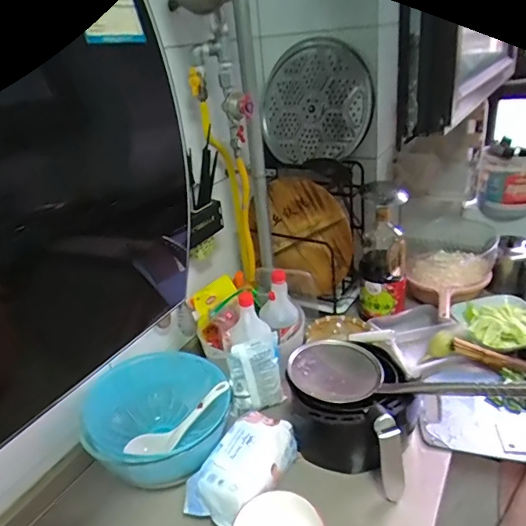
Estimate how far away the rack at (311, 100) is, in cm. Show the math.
Edge pixels: (318, 36), (318, 159)
Physical span parallel to the image plane ≈ 29.7 cm
Span in pixels = 159 - 36 = 123 px
Focal length ≈ 470 px
Depth = focal length * physical span / span in pixels = 470 * 29.7 / 123 = 113.5 cm
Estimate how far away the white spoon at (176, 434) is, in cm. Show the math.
Edge pixels: (125, 453), (230, 385)
Physical span parallel to the image plane ≈ 22.1 cm
Span in pixels = sqrt((230 - 125)^2 + (453 - 385)^2) = 125 px
Depth = focal length * physical span / span in pixels = 470 * 22.1 / 125 = 83.1 cm
